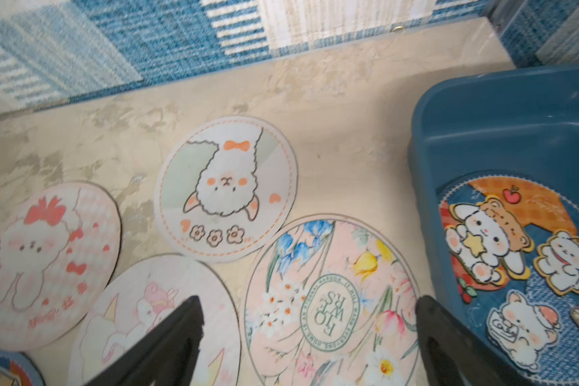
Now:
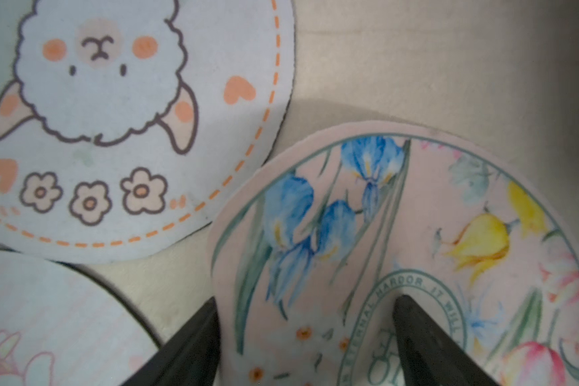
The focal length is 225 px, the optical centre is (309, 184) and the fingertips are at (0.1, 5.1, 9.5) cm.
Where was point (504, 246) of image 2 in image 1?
[375, 266]
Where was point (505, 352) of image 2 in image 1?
[377, 315]
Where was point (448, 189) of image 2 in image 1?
[351, 241]
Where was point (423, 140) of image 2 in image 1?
[340, 221]
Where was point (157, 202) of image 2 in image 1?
[239, 239]
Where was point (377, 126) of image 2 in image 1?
[322, 214]
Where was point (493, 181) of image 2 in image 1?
[370, 238]
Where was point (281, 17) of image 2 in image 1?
[292, 172]
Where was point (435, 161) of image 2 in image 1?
[345, 229]
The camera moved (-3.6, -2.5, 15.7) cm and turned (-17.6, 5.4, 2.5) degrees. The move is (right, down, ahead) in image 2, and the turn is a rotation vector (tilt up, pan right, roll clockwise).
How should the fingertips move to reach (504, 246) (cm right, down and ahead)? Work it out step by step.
Same point in image 1: (375, 266)
Lens distortion: small
With the camera's turn undone = (375, 266) rotated by (17.6, -5.4, -2.5) degrees = (351, 190)
Parallax in x = 351 − 504 = -153 px
Pixels from centre = 351 − 309 = 42 px
Depth = (focal length × move right − pixels from centre × move ahead) ÷ parallax = (225 × (-3.6) − 42 × 15.7) ÷ (-153) = (-810 − 659.4) ÷ (-153) = -1469.4 ÷ (-153) = 9.6 cm
Right of the camera ≈ 8.4 cm
Down from the camera ≈ 2.5 cm
From the fingertips = (right, down, depth) − fingertips = (8.4, 2.5, 9.6) − (0.1, 5.1, 9.5) = (8.3, -2.6, 0.1) cm
Between the fingers? no
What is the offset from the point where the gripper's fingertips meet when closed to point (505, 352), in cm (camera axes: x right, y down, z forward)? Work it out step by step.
Same point in image 1: (377, 315)
Lens distortion: small
With the camera's turn undone = (377, 315) rotated by (17.6, -5.4, -2.5) degrees = (352, 230)
Parallax in x = 352 − 505 = -153 px
Pixels from centre = 352 − 309 = 43 px
Depth = (focal length × move right − pixels from centre × move ahead) ÷ parallax = (225 × (-3.6) − 43 × 15.7) ÷ (-153) = (-810 − 675.1) ÷ (-153) = -1485.1 ÷ (-153) = 9.7 cm
Right of the camera ≈ 8.4 cm
Down from the camera ≈ 6.8 cm
From the fingertips = (right, down, depth) − fingertips = (8.4, 6.8, 9.7) − (0.1, 5.1, 9.5) = (8.3, 1.7, 0.2) cm
Between the fingers? no
